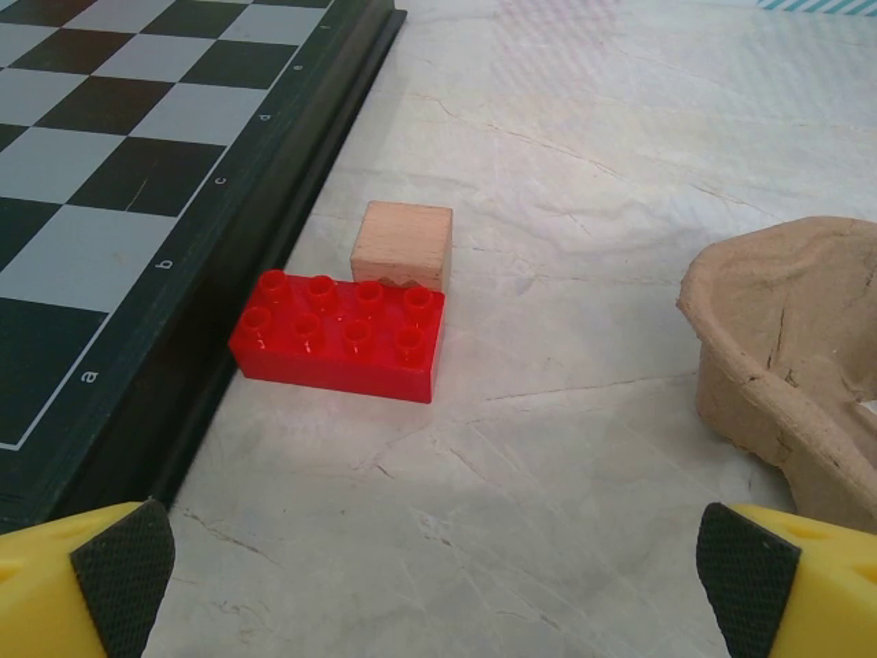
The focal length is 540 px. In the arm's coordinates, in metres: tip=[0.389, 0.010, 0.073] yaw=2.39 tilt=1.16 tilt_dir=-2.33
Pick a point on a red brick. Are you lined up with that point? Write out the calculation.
Red brick: at (339, 333)
Where the gripper would land if lowered straight down: (431, 614)
Gap right in the image: about -0.028 m
Gap up in the image: about 0.075 m
Image right, in the arm's axes = (cos(yaw), sin(yaw)) = (cos(2.39), sin(2.39)) = (-0.731, 0.683)
Image up, in the arm's axes = (-sin(yaw), cos(yaw)) = (-0.683, -0.731)
Move = gap right * image right + gap up * image up = -0.028 * (-0.731, 0.683) + 0.075 * (-0.683, -0.731) = (-0.031, -0.074) m
New position = tip + move = (0.389, 0.010) + (-0.031, -0.074) = (0.358, -0.064) m
Distance to move = sqrt((-0.031)^2 + (-0.074)^2) = 0.080 m
Lined up (within 0.02 m)? 0.080 >= 0.02, so no
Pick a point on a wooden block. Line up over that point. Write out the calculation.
Wooden block: at (402, 243)
Where the gripper would land if lowered straight down: (431, 614)
Gap right in the image: about -0.009 m
Gap up in the image: about 0.103 m
Image right, in the arm's axes = (cos(yaw), sin(yaw)) = (cos(2.39), sin(2.39)) = (-0.731, 0.683)
Image up, in the arm's axes = (-sin(yaw), cos(yaw)) = (-0.683, -0.731)
Move = gap right * image right + gap up * image up = -0.009 * (-0.731, 0.683) + 0.103 * (-0.683, -0.731) = (-0.064, -0.081) m
New position = tip + move = (0.389, 0.010) + (-0.064, -0.081) = (0.325, -0.071) m
Distance to move = sqrt((-0.064)^2 + (-0.081)^2) = 0.103 m
Lined up before moving (within 0.02 m)? 0.103 >= 0.02, so no
